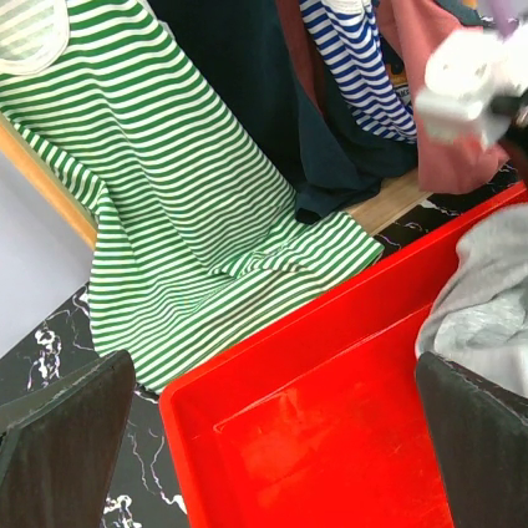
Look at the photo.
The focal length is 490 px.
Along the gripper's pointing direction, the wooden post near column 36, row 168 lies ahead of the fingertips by 31.2 cm.
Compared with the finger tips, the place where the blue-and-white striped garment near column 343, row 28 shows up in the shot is higher.
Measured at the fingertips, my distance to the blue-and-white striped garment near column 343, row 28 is 29.8 cm.
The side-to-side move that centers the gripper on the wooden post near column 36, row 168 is 23.8 cm to the left.
